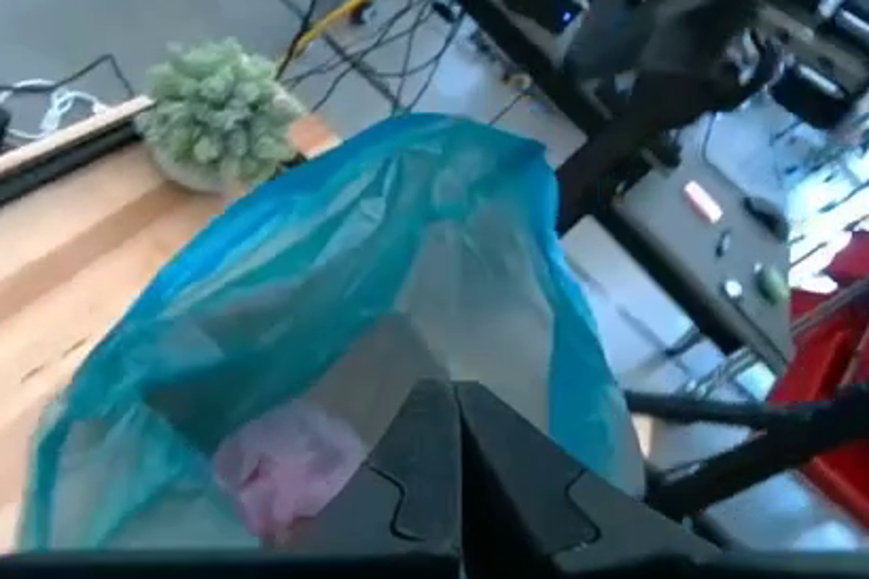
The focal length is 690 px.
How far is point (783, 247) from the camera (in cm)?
134.6
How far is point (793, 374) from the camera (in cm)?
218.7
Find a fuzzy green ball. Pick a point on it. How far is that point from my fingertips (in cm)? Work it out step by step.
Where the fingertips would meet: at (463, 417), depth ≈ 11.0 cm
Fuzzy green ball: at (213, 128), depth ≈ 62.0 cm
Ahead = object depth - fingertip depth = 62.0 - 11.0 = 51.0 cm
Right of the fingertips ≈ -17.9 cm
Down from the fingertips ≈ -17.2 cm
Distance = sqrt(ahead^2 + right^2 + down^2) = sqrt(51.0^2 + (-17.9)^2 + (-17.2)^2) = 56.7 cm
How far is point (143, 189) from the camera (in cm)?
67.0
